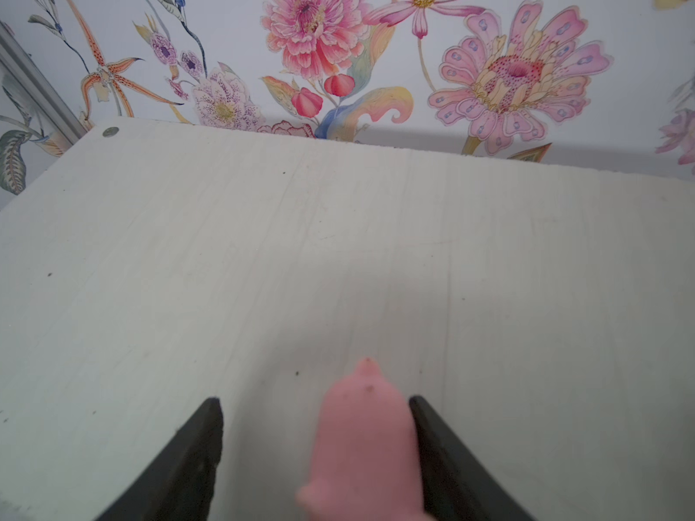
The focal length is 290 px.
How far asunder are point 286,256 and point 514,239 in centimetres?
10.5

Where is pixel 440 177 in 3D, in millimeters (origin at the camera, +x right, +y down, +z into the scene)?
(49, -43, 166)

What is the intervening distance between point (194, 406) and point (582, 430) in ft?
0.43

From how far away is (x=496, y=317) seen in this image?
0.12 m

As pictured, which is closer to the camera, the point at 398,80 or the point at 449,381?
the point at 449,381

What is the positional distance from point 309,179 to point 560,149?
34.7cm

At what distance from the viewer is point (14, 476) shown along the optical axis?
92mm

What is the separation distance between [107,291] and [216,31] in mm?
348

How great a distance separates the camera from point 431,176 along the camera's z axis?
6.54 inches

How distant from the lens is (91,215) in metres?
0.15

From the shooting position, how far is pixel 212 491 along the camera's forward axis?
86 mm

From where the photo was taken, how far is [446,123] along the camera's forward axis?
372 mm

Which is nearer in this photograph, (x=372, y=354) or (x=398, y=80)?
(x=372, y=354)

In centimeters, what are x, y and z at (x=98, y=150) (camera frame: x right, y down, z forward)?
(-17.9, -7.4, 18.5)

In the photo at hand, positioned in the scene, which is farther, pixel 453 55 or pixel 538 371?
pixel 453 55

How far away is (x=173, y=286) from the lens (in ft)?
0.43

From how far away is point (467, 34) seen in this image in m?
0.29

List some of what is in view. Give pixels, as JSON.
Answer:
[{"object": "pink pig", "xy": [365, 433]}]
